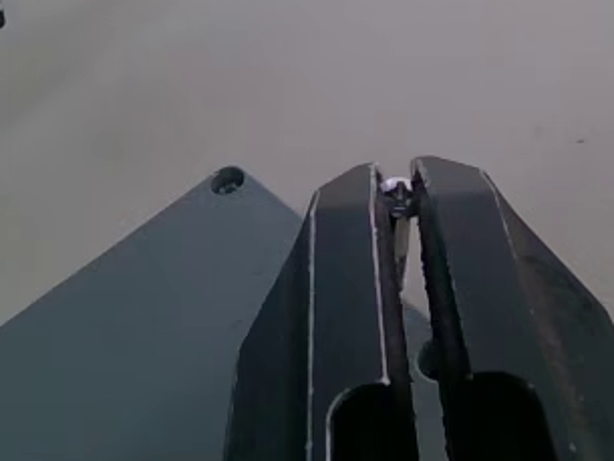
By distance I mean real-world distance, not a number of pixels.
### The spot at column 484, row 327 to the spot at column 170, row 335, how far? Round it. Write numbers in words.
Seven centimetres.

### depth of the spot at column 331, row 228
Round it. Write numbers in words.
Eight centimetres.

### What distance is the spot at column 375, row 282 from the camera at? Round it. Write numbers in words.
Seven centimetres.

### How far away does the spot at column 331, row 216 sit from the point where this was shot? Round it. Write numbers in words.
Eight centimetres.

### Depth of the spot at column 170, row 335 from the viewer? Round it. Write numbers in words.
Thirteen centimetres.

### Less than 4 centimetres between the lens and the spot at column 321, row 321?
Nope.

### Give the depth of the spot at column 484, row 327 relative to the camera. Round it. Write numbers in words.
Seven centimetres.

